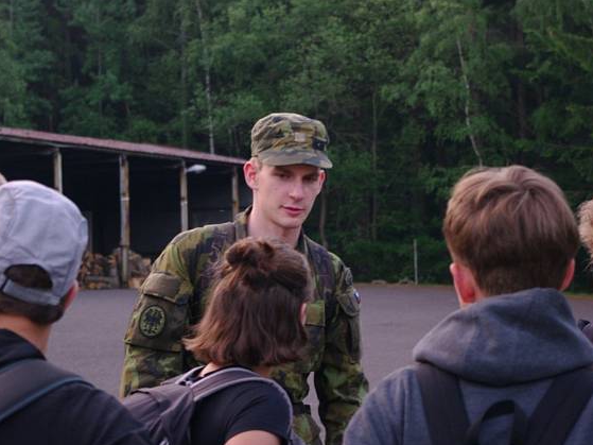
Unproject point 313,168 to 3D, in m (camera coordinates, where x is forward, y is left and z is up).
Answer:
(4.40, -0.07, 0.22)

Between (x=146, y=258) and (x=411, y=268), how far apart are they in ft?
37.1

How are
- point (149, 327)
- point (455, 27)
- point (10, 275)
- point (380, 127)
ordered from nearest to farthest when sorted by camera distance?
point (10, 275)
point (149, 327)
point (455, 27)
point (380, 127)

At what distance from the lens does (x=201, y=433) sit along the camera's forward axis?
293cm

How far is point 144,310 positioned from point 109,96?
55.7 meters

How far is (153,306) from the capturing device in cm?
398

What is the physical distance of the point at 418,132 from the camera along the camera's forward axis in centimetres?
4900

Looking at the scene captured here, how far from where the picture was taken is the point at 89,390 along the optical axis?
7.31 ft

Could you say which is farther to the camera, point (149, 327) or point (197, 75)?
point (197, 75)

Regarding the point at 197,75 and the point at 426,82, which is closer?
the point at 426,82

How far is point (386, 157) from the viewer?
168 ft

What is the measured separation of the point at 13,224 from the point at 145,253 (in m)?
41.0

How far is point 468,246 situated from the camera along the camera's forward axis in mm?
2385

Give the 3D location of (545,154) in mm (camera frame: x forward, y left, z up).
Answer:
(43238, -9845, 2681)

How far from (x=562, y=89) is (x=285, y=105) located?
1234 cm

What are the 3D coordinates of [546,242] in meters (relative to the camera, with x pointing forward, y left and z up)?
(2.35, -0.54, -0.04)

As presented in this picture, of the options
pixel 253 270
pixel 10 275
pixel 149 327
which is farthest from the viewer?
pixel 149 327

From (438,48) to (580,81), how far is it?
5900 millimetres

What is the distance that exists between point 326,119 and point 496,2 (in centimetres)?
928

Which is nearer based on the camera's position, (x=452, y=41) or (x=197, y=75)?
(x=452, y=41)

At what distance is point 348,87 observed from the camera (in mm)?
49153

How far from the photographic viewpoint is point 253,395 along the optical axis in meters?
2.95

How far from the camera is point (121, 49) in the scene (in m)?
60.8
